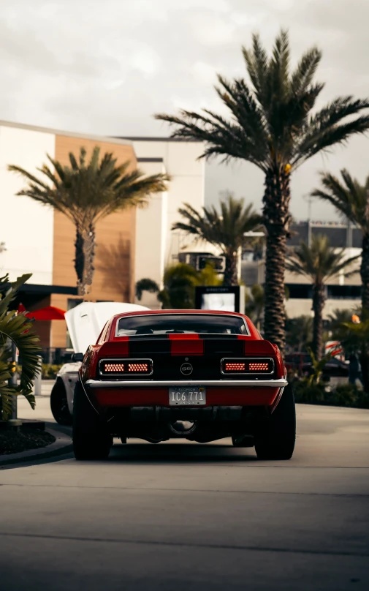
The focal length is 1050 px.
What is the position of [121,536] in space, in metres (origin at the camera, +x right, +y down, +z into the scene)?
(-0.38, 1.47, 6.39)

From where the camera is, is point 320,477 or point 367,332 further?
point 367,332

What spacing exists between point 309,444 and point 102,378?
13.3ft

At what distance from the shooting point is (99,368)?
33.1ft

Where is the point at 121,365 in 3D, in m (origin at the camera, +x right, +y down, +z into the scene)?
(-0.60, 0.67, 10.06)

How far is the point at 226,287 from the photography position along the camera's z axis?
2953cm

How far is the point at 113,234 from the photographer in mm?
62000

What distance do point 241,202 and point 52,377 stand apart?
15.4m

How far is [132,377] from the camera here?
10.0 meters

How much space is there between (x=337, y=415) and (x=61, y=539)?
14.3 m

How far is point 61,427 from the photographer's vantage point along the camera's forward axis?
15.5 m

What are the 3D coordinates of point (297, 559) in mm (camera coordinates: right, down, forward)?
(613, 1439, 5723)

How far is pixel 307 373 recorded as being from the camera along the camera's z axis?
44469mm

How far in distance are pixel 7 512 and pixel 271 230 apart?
23.5 meters

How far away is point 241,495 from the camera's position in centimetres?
820

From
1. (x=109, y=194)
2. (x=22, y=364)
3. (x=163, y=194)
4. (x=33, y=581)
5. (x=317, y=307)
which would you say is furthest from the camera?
(x=163, y=194)

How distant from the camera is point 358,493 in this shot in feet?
27.6

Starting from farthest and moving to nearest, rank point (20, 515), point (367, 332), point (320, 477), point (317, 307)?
1. point (317, 307)
2. point (367, 332)
3. point (320, 477)
4. point (20, 515)

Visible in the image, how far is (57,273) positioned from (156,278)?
14375 mm

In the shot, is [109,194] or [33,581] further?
[109,194]

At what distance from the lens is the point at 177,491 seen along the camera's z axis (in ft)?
27.6

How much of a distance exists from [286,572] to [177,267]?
52.8m

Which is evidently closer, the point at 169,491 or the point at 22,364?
the point at 169,491
